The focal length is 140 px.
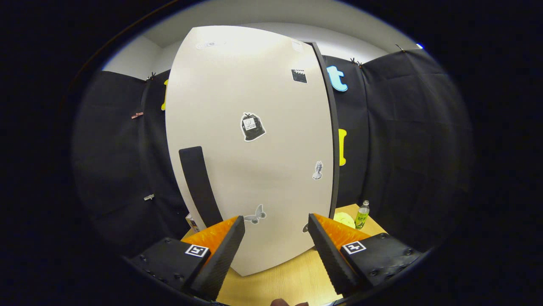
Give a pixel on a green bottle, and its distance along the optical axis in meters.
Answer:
[362,214], 0.563 meters

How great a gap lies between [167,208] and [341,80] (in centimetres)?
186.2

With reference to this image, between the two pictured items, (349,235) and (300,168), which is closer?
(349,235)

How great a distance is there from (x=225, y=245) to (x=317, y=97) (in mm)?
381

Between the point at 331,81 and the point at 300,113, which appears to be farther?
the point at 331,81

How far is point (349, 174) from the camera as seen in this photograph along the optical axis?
106.5 cm

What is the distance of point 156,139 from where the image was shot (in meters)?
0.733

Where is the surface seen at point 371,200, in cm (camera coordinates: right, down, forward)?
(90.3, 45.4, 102.4)

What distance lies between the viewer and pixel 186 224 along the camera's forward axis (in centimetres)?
85.8

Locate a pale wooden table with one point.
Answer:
[288, 276]

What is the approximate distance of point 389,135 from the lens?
2.688ft

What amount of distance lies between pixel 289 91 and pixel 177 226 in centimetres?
131.5

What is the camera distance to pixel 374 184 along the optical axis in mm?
1005

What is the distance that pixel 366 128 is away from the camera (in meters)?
1.004

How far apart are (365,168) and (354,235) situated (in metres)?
1.248

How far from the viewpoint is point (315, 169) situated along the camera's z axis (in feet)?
1.157

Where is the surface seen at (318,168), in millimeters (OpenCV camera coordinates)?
(115, 30, 358)

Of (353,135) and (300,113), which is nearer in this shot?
(300,113)

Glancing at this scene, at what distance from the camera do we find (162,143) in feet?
2.460
